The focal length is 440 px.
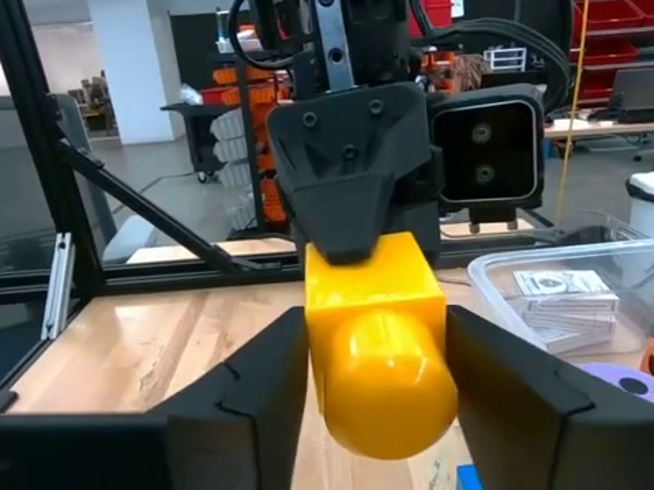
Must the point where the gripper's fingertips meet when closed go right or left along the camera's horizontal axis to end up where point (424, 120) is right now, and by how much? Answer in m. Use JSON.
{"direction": "right", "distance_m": 0.023}

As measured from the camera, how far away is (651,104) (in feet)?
7.097

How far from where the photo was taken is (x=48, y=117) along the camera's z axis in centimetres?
57.3

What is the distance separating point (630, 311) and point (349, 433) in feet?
1.506

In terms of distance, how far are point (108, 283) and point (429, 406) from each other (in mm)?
702

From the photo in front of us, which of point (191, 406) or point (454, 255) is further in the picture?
point (454, 255)

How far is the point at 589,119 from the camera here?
7.296 feet

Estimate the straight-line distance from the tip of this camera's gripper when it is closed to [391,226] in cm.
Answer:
5.7

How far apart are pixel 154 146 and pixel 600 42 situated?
15.755 ft

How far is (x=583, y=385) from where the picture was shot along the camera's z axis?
0.063 meters

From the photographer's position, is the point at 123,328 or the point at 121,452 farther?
the point at 123,328

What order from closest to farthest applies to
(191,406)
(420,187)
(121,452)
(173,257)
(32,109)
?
(121,452) → (191,406) → (420,187) → (32,109) → (173,257)

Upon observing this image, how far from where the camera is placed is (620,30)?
4034mm

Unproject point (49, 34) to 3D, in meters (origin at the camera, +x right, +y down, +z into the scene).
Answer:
(-2.945, -2.235, 4.676)

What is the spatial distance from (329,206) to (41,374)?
530 mm

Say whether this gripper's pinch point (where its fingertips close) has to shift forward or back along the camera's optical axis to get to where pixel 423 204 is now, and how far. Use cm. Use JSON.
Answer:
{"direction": "forward", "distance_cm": 6.5}

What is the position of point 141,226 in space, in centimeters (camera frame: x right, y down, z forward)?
(-45.7, -4.5, 108.6)

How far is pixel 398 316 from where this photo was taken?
0.090 metres

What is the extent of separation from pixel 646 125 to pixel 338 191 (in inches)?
99.22

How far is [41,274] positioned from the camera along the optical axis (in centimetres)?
71.5

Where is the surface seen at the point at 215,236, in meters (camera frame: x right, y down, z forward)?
(-0.755, -0.059, 3.010)

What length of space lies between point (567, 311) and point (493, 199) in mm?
330

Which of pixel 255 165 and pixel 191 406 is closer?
pixel 191 406

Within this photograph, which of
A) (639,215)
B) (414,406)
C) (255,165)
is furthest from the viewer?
(255,165)

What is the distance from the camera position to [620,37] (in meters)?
4.120

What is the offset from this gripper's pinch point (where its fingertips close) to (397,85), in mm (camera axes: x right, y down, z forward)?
(13, -75, 44)

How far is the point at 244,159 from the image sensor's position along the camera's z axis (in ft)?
8.969
